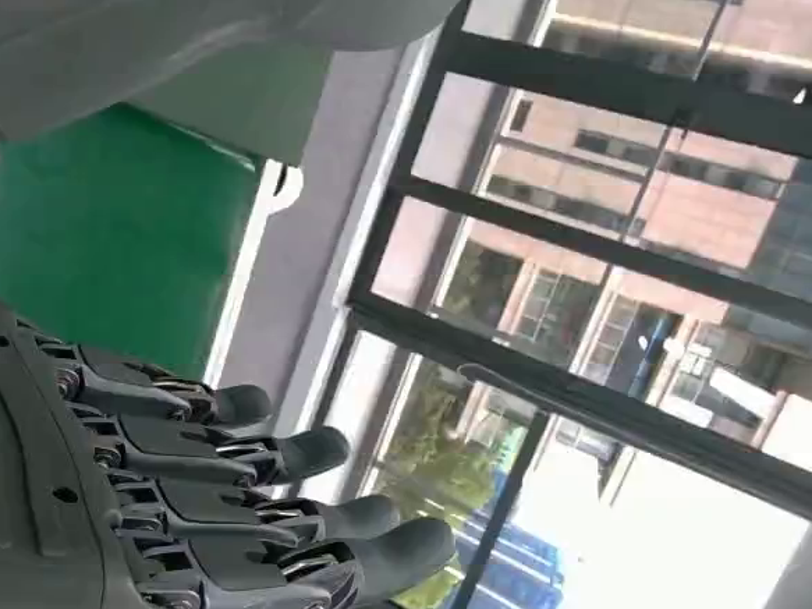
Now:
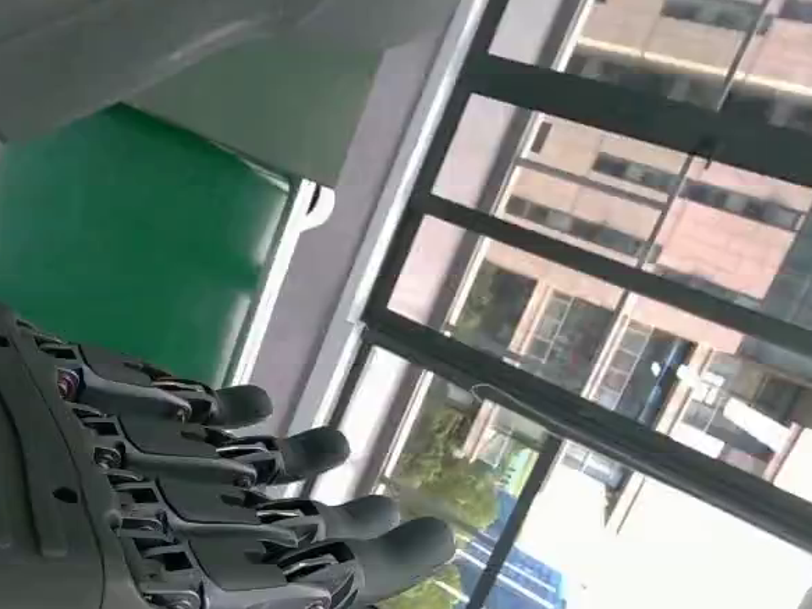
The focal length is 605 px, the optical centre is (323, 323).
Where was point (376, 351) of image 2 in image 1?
[363, 336]
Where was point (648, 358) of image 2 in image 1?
[635, 332]
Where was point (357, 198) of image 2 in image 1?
[336, 182]
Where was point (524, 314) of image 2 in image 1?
[511, 293]
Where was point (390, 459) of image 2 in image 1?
[383, 442]
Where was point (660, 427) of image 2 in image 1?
[650, 399]
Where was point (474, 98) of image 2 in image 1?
[449, 76]
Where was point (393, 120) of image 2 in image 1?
[371, 103]
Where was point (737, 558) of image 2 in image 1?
[728, 525]
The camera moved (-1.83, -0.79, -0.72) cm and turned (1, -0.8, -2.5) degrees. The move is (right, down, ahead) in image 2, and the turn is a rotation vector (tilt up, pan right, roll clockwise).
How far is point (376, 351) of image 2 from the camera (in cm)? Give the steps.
Match in image 1: (363, 336)
Lens distortion: small
Corrected for the turn = (363, 336) rotated by (-1, 0.8, 2.5) degrees = (371, 349)
Shift in x = 371 - 376 = -5 px, too small to triangulate
Depth by eye ~ 260.0 cm
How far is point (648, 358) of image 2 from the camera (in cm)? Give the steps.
Match in image 1: (635, 332)
Lens distortion: small
Corrected for the turn = (635, 332) rotated by (-1, 0.8, 2.5) degrees = (645, 357)
Shift in x = 645 - 648 = -3 px, too small to triangulate
Depth by eye ~ 227.5 cm
